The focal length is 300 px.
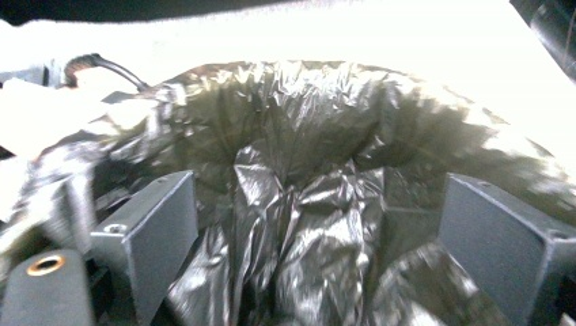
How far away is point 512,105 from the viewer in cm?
35.8

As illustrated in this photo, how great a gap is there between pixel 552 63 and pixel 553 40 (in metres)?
1.25

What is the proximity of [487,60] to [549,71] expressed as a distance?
0.08 metres

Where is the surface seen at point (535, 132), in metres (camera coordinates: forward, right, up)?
(0.343, 0.290, 0.036)

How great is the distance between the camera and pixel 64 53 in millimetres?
1212

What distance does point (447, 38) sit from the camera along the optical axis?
1.318ft

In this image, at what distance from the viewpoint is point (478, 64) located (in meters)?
0.38

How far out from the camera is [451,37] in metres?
0.40

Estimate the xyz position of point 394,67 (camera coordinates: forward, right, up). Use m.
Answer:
(0.379, 0.138, 0.123)

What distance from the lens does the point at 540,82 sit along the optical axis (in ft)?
1.23

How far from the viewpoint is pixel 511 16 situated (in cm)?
42.4

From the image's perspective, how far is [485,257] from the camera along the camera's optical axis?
79mm

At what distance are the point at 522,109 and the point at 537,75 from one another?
0.07m

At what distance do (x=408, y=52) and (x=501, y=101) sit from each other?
129mm

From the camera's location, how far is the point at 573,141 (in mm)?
339

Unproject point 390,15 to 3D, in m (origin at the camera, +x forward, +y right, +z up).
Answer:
(0.420, 0.147, 0.211)
